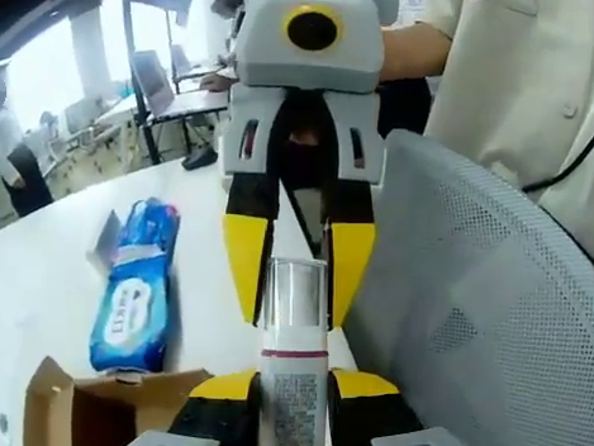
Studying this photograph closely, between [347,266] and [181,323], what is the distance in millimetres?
288

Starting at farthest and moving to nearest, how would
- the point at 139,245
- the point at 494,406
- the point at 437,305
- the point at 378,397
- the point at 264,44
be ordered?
the point at 139,245, the point at 437,305, the point at 494,406, the point at 264,44, the point at 378,397

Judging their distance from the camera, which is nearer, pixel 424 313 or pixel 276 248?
pixel 424 313

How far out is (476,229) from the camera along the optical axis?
0.192 meters

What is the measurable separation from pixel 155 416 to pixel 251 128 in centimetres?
30.5

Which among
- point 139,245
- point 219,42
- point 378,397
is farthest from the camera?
point 219,42

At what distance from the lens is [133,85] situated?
743mm

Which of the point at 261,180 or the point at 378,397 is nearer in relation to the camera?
the point at 378,397

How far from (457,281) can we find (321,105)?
0.617ft

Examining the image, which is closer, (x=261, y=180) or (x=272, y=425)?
(x=272, y=425)

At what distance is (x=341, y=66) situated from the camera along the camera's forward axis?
4.60 inches

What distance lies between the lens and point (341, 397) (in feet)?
0.261

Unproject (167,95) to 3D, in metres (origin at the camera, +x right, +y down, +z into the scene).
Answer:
(-0.491, -0.504, 0.862)

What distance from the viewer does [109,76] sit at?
3136 millimetres

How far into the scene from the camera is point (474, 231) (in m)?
0.194

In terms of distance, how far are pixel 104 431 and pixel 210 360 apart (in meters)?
0.161

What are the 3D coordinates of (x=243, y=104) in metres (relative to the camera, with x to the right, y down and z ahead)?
(-0.028, -0.064, 0.132)

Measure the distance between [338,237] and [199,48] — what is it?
425.9 cm

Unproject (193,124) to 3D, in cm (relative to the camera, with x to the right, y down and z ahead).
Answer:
(-92.8, -90.7, 217.9)

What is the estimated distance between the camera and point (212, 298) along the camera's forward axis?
345 mm

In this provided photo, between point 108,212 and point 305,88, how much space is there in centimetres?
46.1

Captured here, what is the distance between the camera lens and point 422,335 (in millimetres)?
234

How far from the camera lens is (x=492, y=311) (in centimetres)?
17.3
